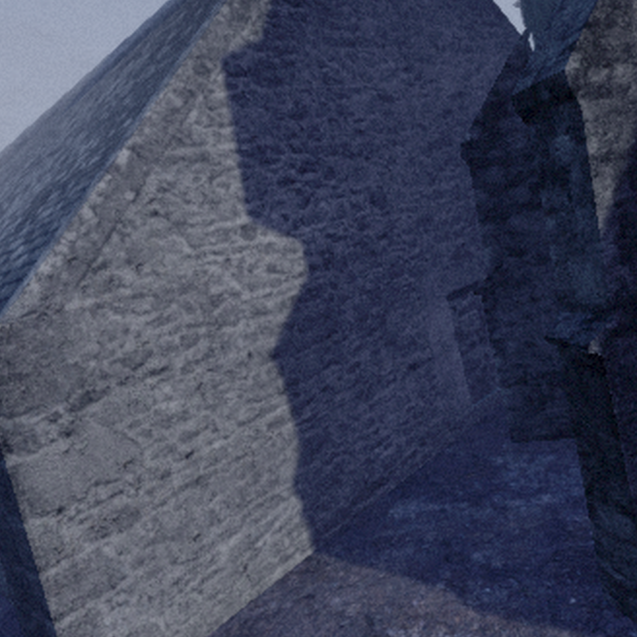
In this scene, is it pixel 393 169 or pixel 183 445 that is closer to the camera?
pixel 183 445

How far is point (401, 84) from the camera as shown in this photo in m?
9.03

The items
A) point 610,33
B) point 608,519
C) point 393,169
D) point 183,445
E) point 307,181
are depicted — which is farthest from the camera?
point 393,169

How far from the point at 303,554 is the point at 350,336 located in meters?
2.54

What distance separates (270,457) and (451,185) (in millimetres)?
5291

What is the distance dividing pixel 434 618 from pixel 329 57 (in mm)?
6573

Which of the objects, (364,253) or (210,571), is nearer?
(210,571)

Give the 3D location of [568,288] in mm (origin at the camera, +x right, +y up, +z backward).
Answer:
(1922, 241, -4630)

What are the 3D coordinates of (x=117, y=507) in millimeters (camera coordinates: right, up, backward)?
(-1715, -1610, -5682)

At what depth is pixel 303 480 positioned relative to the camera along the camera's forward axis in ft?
23.5

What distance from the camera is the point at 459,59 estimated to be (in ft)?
32.8

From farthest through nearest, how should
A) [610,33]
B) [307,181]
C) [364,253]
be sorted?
[364,253], [307,181], [610,33]

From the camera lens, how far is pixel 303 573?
6795 millimetres

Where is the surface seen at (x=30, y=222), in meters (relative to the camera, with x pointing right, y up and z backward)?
(-3.99, 1.38, -8.92)

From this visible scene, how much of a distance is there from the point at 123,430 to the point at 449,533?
3.52m

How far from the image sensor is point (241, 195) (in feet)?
22.4

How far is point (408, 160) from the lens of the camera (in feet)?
29.5

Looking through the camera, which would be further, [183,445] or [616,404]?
[183,445]

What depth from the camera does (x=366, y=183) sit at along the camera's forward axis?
326 inches

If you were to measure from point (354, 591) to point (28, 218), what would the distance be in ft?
22.3

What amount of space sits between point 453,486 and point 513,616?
2602 mm

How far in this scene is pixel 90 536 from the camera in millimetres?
5513

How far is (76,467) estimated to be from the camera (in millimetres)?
5462
